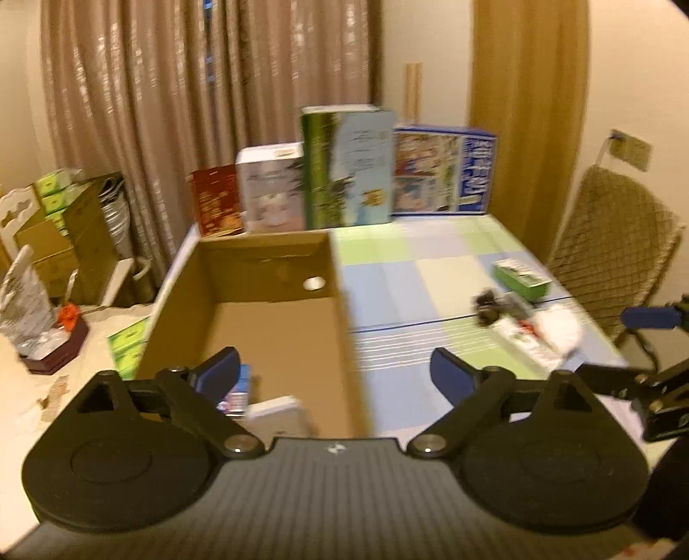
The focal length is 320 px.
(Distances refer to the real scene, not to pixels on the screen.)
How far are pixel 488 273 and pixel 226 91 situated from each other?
1353 millimetres

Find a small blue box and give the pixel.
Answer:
(239,390)

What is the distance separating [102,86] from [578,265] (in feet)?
7.297

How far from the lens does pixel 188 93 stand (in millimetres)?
1244

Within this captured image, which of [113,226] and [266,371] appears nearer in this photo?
[266,371]

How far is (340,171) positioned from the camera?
672 mm

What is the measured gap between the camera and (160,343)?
1.046 ft

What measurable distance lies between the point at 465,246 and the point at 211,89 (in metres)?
1.326

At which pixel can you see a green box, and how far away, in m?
(521, 280), 0.510 m

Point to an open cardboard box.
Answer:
(345,328)

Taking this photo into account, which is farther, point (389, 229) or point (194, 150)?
point (194, 150)

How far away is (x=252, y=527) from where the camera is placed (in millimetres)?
38

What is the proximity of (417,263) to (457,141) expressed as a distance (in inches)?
13.08

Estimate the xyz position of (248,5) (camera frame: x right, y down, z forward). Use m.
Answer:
(-0.401, -1.224, 1.052)

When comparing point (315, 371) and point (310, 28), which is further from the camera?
point (310, 28)

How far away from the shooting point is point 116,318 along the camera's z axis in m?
0.871

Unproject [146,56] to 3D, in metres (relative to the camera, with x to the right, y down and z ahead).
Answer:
(-0.910, -1.035, 1.075)

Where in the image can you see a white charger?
(278, 412)

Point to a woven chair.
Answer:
[616,246]

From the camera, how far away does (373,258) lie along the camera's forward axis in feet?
2.138

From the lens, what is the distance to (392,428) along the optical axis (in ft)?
1.144

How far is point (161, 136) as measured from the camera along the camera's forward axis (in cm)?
134.1
